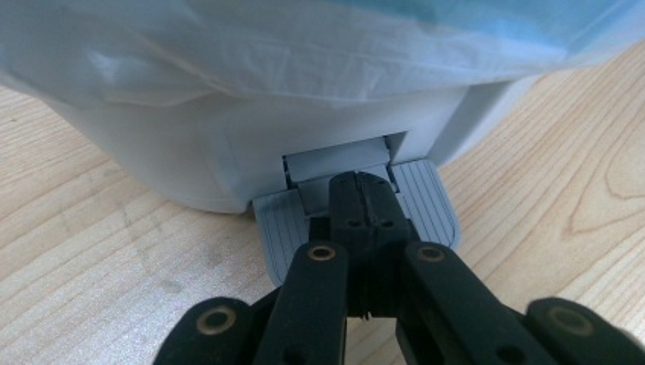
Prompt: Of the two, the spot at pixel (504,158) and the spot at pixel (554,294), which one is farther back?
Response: The spot at pixel (504,158)

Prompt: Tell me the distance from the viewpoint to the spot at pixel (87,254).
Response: Approx. 12 cm

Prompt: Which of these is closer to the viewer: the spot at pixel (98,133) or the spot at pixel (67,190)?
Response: The spot at pixel (98,133)

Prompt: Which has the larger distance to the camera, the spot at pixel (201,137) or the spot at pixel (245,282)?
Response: The spot at pixel (245,282)

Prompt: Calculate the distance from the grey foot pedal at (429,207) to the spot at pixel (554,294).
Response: Approx. 6 cm

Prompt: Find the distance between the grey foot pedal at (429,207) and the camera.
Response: Approx. 10 cm

